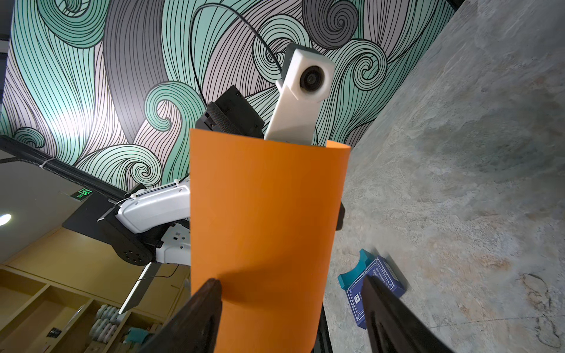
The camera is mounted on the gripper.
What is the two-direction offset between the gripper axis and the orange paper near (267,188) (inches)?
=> left by 0.3, up by 1.8
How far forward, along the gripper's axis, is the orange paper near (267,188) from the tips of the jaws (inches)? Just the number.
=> 0.3
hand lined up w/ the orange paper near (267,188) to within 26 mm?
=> No
